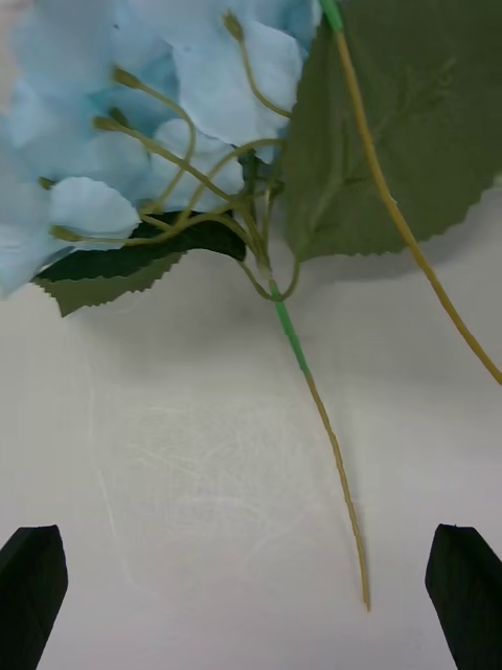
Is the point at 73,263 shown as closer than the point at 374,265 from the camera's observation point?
Yes

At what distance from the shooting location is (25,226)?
0.126 metres

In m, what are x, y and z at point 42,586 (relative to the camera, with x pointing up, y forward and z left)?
(-0.056, 0.091, 0.046)

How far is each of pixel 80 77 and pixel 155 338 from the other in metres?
0.117

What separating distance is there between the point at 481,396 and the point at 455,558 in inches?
4.66

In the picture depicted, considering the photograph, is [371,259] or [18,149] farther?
[371,259]

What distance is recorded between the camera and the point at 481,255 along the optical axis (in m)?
0.183

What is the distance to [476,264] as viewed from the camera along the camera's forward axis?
0.602ft

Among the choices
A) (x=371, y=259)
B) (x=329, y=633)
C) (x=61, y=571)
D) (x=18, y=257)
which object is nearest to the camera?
(x=61, y=571)

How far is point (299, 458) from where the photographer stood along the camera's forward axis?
203 millimetres

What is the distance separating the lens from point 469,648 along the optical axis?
0.085 metres

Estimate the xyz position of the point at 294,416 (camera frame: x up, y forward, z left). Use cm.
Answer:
(-4.0, 20.2, -2.2)

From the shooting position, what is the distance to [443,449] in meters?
0.194

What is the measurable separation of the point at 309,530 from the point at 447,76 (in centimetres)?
20.1

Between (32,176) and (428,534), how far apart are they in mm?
224

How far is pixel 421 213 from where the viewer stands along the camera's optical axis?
16.2 cm

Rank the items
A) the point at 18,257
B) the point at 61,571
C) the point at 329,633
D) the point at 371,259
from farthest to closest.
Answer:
1. the point at 329,633
2. the point at 371,259
3. the point at 18,257
4. the point at 61,571

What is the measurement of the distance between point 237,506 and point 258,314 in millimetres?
99

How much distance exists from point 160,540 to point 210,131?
7.83 inches

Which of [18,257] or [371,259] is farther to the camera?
[371,259]

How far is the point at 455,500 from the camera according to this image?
7.70 inches

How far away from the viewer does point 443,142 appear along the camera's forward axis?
146 mm

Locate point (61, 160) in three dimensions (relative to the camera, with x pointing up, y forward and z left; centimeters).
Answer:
(5.3, 12.4, 5.7)
